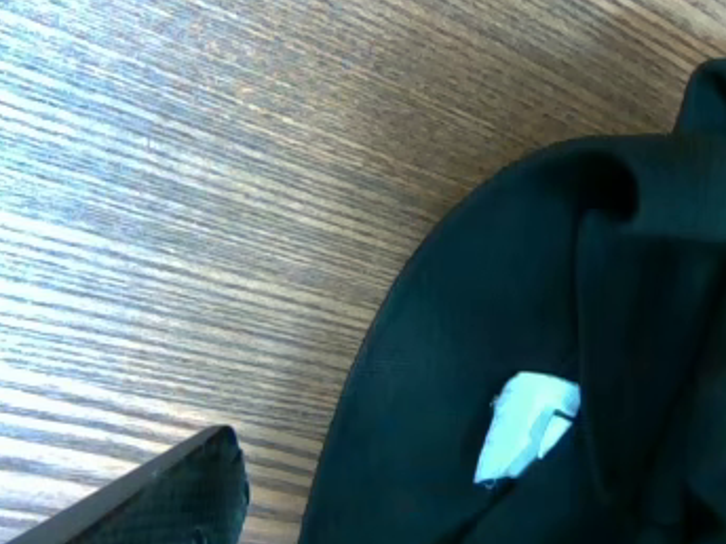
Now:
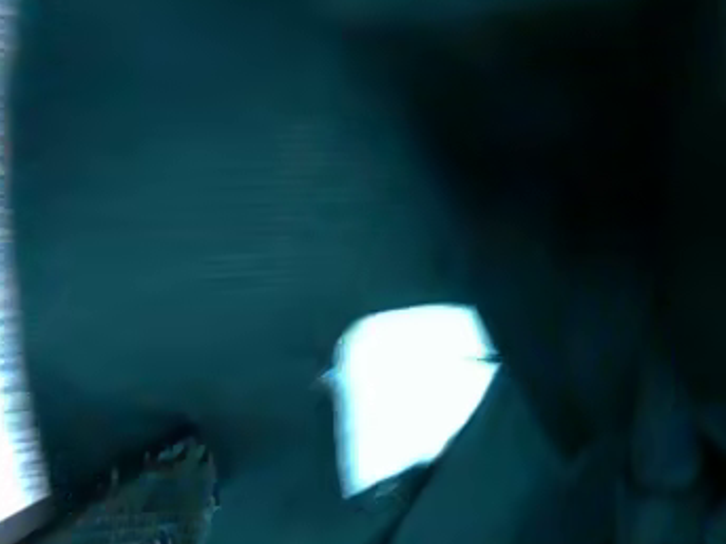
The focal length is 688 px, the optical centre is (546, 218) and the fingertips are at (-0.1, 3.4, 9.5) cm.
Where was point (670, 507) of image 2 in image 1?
[660, 542]
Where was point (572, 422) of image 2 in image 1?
[612, 473]
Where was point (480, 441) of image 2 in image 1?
[548, 470]
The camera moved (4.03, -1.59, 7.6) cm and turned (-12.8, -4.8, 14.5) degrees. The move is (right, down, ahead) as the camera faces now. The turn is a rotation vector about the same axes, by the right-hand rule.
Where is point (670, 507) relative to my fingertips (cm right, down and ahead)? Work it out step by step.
Same point in image 1: (660, 542)
Lens distortion: small
With the camera's turn undone = (660, 542) rotated by (12.8, 4.8, -14.5) degrees = (765, 333)
Parallax in y = 333 − 507 = -174 px
Pixels from centre = 333 − 218 = 115 px
Depth = (focal length × move down − pixels from centre × move ahead) ÷ parallax = (688 × (-1.59) − 115 × 7.6) ÷ (-174) = (-1093.92 − 874) ÷ (-174) = -1967.92 ÷ (-174) = 11.3 cm
Right of the camera = (x − centre x) × depth ÷ focal length = (670 − 546) × 11.3 ÷ 688 = 2.0 cm
Down from the camera = (y − centre y) × depth ÷ focal length = (507 − 218) × 11.3 ÷ 688 = 4.7 cm
From the fingertips = (right, down, depth) − fingertips = (2.0, 4.7, 11.3) − (-0.1, 3.4, 9.5) = (2.1, 1.3, 1.8) cm
Between the fingers? no
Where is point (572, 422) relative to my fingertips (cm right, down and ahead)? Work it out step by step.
Same point in image 1: (612, 473)
Lens distortion: small
With the camera's turn undone = (612, 473) rotated by (12.8, 4.8, -14.5) degrees = (706, 283)
Parallax in y = 283 − 422 = -139 px
Pixels from centre = 283 − 218 = 65 px
Depth = (focal length × move down − pixels from centre × move ahead) ÷ parallax = (688 × (-1.59) − 65 × 7.6) ÷ (-139) = (-1093.92 − 494) ÷ (-139) = -1587.92 ÷ (-139) = 11.4 cm
Right of the camera = (x − centre x) × depth ÷ focal length = (572 − 546) × 11.4 ÷ 688 = 0.4 cm
Down from the camera = (y − centre y) × depth ÷ focal length = (422 − 218) × 11.4 ÷ 688 = 3.4 cm
From the fingertips = (right, down, depth) − fingertips = (0.4, 3.4, 11.4) − (-0.1, 3.4, 9.5) = (0.5, 0.0, 1.9) cm
Between the fingers? no
